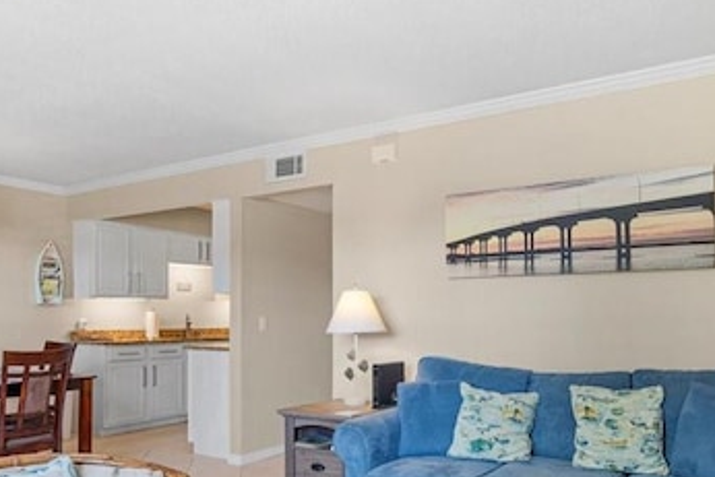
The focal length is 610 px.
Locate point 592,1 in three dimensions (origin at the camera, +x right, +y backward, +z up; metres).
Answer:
(0.98, -2.56, 0.97)

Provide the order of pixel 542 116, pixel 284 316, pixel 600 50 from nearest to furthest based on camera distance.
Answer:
pixel 600 50
pixel 542 116
pixel 284 316

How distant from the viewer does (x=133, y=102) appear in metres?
3.94

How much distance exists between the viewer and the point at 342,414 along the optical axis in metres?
3.35

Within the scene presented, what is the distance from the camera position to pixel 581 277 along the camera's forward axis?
10.7 ft

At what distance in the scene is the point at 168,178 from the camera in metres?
5.62

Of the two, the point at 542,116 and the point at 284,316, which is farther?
the point at 284,316

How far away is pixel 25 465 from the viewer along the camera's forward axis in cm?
193

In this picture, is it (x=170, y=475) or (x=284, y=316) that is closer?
(x=170, y=475)

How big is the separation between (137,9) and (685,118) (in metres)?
2.63

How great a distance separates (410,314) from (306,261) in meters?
1.92

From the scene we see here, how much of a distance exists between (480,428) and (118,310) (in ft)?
16.2

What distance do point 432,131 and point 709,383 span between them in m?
2.22

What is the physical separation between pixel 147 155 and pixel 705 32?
4.11 metres

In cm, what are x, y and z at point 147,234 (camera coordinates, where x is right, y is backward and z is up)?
(-216, -667, 1)

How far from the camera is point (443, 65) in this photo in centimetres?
323

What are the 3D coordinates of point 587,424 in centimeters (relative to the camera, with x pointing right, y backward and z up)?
(108, -266, -87)

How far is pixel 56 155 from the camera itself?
17.3ft

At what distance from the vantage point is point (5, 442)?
143 inches

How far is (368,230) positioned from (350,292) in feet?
1.76

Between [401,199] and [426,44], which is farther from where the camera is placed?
[401,199]

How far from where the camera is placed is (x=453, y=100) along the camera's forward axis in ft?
12.2

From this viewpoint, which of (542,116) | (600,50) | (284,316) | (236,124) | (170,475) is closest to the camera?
(170,475)
